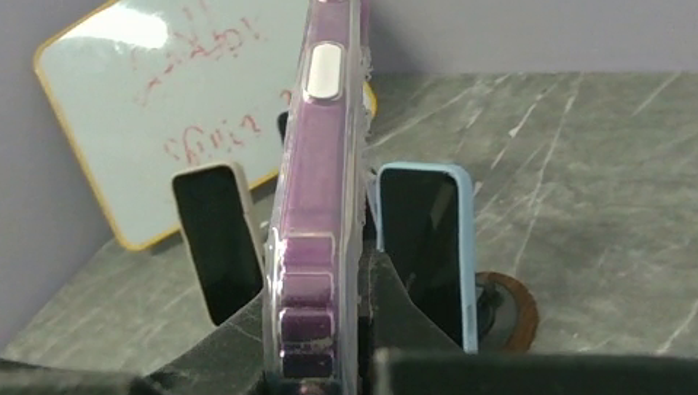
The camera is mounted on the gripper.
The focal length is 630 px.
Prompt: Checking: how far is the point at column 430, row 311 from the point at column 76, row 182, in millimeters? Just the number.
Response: 608

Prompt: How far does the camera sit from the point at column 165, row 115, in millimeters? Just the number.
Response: 748

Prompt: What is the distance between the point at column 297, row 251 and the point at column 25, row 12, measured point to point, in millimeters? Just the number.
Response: 845

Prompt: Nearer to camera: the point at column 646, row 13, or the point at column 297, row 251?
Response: point at column 297, row 251

